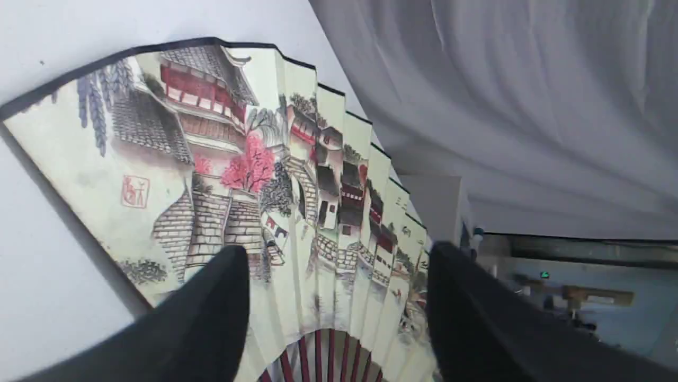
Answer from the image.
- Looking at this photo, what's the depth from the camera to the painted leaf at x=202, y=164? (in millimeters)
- 261 mm
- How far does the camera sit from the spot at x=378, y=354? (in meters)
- 0.517 m
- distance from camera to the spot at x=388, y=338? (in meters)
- 0.546 m
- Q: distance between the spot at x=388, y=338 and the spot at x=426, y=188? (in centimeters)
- 120.3 cm
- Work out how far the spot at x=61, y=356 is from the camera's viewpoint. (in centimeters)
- 19.2 cm
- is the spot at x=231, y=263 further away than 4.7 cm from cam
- yes
